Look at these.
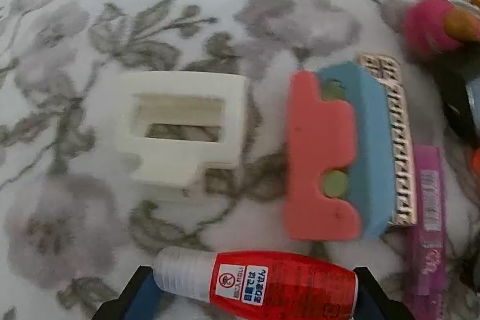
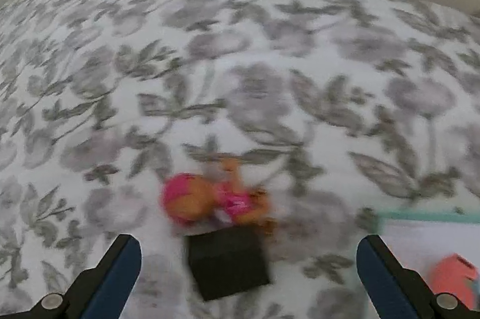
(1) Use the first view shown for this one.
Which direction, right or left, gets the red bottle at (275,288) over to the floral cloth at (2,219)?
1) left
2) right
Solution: 1)
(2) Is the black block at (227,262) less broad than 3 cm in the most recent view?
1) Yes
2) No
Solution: 2)
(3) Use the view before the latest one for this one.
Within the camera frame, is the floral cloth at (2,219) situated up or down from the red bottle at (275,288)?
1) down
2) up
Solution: 2)
